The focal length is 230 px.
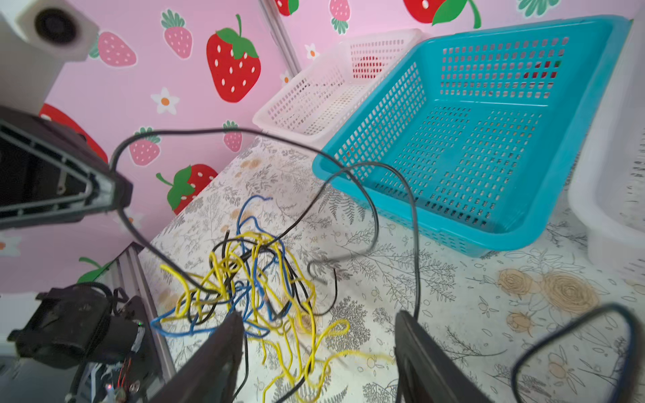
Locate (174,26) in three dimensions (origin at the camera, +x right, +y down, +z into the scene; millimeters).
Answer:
(-360, -397, 562)

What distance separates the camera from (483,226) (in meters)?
0.287

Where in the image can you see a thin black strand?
[415, 244]

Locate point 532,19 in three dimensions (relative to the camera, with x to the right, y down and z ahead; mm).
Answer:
(355, -276, 375)

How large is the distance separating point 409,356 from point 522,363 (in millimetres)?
221

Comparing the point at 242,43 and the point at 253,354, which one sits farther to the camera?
the point at 242,43

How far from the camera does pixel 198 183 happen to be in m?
0.705

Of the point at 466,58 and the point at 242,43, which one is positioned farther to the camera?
the point at 242,43

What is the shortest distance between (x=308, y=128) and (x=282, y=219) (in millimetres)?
273

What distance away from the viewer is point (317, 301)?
319 millimetres

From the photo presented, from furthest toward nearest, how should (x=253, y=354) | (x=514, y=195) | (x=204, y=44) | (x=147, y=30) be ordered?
(x=204, y=44) → (x=147, y=30) → (x=253, y=354) → (x=514, y=195)

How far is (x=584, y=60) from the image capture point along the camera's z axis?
298 mm

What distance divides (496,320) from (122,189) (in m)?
0.337

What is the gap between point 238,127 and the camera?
740mm

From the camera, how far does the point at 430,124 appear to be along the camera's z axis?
17.11 inches

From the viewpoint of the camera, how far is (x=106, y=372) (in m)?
0.372

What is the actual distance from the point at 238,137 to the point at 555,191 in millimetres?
754

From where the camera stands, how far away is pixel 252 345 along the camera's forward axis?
1.049 ft
